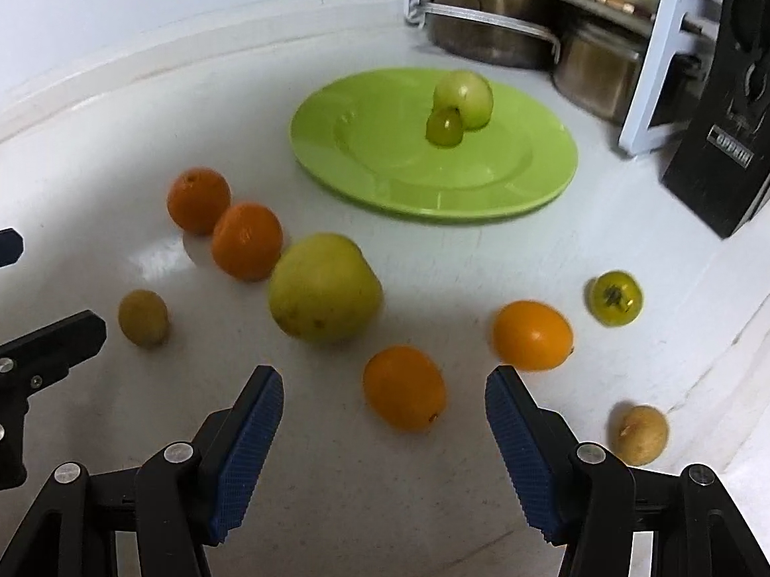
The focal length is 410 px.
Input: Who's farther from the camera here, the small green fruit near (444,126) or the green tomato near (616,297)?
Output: The small green fruit.
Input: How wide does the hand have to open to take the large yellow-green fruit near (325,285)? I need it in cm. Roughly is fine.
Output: 5 cm.
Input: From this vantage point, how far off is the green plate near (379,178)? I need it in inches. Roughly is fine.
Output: 10 in.
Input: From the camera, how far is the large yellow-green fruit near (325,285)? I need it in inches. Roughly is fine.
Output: 6 in.
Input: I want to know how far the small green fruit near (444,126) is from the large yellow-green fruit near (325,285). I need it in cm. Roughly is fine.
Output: 18 cm.
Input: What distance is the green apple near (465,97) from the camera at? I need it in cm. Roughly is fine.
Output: 30 cm.
